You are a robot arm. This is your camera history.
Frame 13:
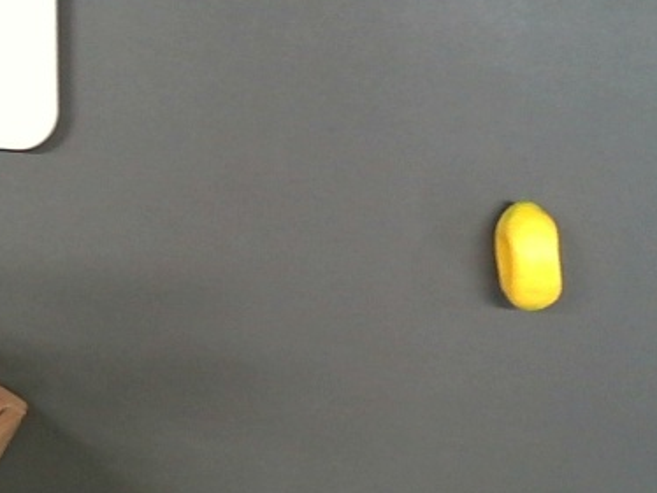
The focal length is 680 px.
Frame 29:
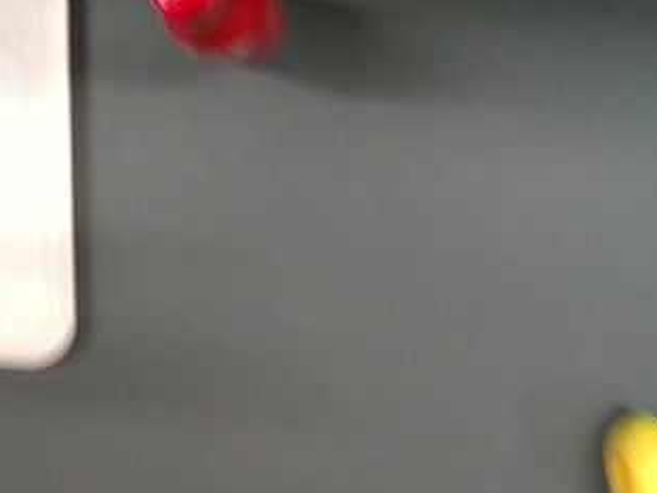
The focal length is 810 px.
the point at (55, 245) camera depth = 51 centimetres
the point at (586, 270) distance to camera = 52 centimetres
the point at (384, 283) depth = 52 centimetres
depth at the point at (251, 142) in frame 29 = 50 centimetres
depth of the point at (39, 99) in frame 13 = 53 centimetres
